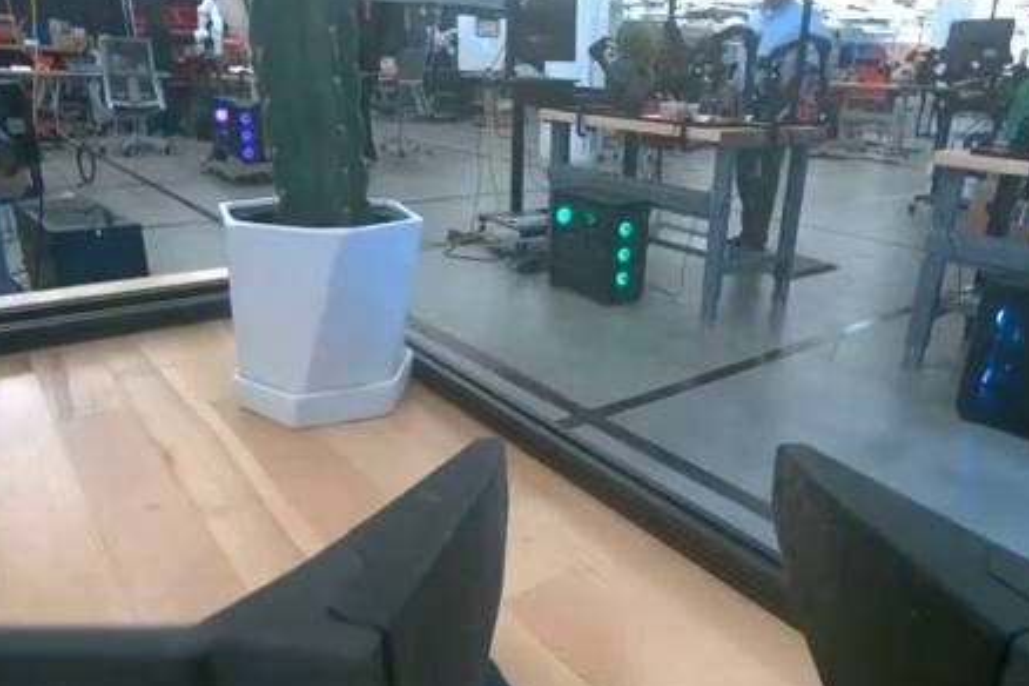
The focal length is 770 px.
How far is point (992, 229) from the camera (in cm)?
280.9
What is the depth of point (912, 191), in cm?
424.8
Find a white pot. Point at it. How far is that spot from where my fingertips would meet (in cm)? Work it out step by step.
Where the fingertips would meet: pixel (644, 499), depth ≈ 10.9 cm
White pot: pixel (320, 278), depth ≈ 49.3 cm
Ahead = object depth - fingertip depth = 49.3 - 10.9 = 38.4 cm
Right of the fingertips ≈ -17.1 cm
Down from the fingertips ≈ -7.7 cm
Distance = sqrt(ahead^2 + right^2 + down^2) = sqrt(38.4^2 + (-17.1)^2 + (-7.7)^2) = 42.7 cm
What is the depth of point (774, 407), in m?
2.515
